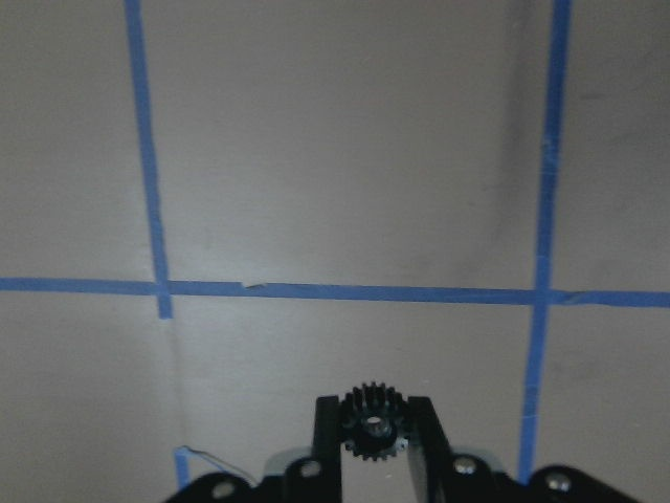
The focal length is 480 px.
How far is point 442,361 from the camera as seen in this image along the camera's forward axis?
0.33 metres

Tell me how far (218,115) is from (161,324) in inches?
5.87

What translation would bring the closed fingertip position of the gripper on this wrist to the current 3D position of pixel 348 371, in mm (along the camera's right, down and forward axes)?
(-6, 25, 174)

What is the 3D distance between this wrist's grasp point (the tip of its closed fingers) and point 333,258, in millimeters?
164

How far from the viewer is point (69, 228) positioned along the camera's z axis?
0.33 m

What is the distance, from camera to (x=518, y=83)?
0.28 m

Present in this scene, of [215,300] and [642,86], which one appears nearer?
[642,86]

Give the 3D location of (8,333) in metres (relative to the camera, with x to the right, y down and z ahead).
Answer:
(-0.243, 0.062, 0.352)

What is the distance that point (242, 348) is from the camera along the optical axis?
33.7cm

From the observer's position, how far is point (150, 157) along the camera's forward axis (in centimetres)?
30.8

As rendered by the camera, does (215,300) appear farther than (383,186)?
Yes

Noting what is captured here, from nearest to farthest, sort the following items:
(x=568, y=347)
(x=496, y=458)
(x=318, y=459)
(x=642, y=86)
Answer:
(x=318, y=459)
(x=642, y=86)
(x=568, y=347)
(x=496, y=458)

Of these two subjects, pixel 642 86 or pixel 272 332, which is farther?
pixel 272 332

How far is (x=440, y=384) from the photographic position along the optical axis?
33.0 cm

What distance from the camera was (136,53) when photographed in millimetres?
292

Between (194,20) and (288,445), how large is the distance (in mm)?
291

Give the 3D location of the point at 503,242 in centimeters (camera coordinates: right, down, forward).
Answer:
(10.1, -0.4, 30.1)

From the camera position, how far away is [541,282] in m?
0.30

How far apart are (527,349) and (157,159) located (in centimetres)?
26.9

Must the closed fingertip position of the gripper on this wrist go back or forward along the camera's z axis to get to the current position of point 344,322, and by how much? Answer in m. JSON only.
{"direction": "forward", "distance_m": 0.165}

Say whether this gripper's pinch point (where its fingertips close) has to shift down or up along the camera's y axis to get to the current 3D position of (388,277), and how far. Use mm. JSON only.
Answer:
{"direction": "up", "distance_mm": 41}

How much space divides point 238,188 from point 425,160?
0.12m

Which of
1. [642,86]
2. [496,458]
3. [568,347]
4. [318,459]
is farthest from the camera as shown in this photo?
[496,458]

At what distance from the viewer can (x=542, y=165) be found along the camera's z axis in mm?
287

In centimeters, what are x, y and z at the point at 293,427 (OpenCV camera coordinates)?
(-3.4, 12.9, 34.9)

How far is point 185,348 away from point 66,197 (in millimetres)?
129

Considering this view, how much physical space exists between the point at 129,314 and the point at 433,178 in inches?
8.95
